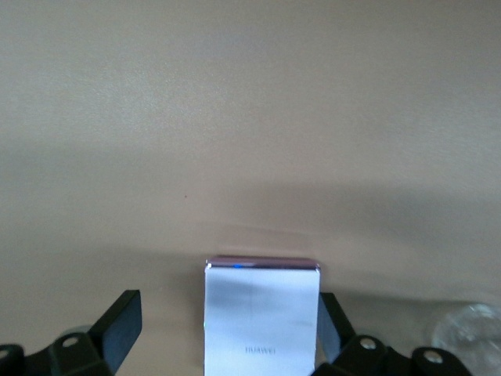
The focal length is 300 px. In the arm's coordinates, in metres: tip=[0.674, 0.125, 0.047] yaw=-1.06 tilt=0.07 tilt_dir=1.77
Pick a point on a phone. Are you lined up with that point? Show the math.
Phone: pixel (261, 299)
Going straight down, the gripper lands at: (238, 278)
Offset right in the picture ≈ 0.015 m
Offset up in the picture ≈ -0.015 m
Picture right, in the arm's axes = (cos(yaw), sin(yaw)) = (cos(-1.06), sin(-1.06)) = (0.489, -0.872)
Picture up, in the arm's axes = (-sin(yaw), cos(yaw)) = (0.872, 0.489)
Move = offset right × picture right + offset up × picture up = 0.015 × (0.489, -0.872) + (-0.015) × (0.872, 0.489) = (-0.006, -0.020) m
Target = tip + move = (0.674, 0.125) + (-0.006, -0.020) = (0.668, 0.105) m
Distance to move = √((-0.006)² + (-0.020)²) = 0.021 m
Lined up (within 0.02 m)? 0.021 ≥ 0.02, so no
